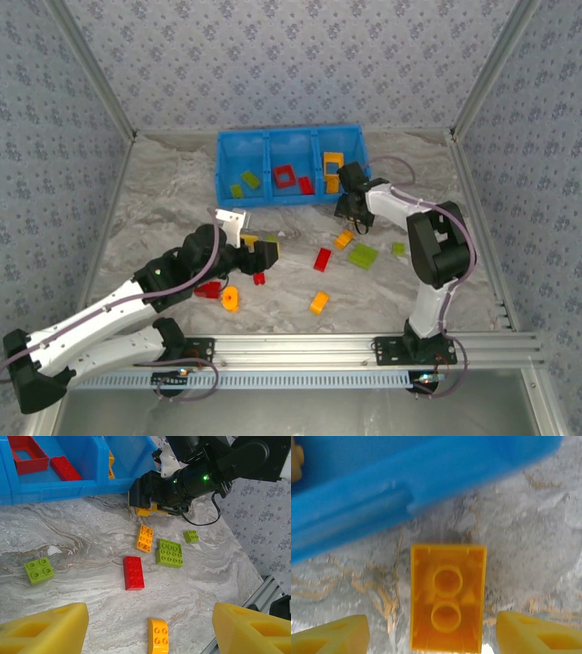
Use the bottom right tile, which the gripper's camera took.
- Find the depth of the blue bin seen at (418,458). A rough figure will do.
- 0.05 meters.
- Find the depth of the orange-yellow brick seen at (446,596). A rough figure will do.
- 0.09 meters.
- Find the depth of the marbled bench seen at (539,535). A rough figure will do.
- 0.11 meters.
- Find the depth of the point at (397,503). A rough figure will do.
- 0.06 meters.
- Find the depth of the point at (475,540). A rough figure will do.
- 0.11 meters.
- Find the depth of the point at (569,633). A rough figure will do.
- 0.07 meters.
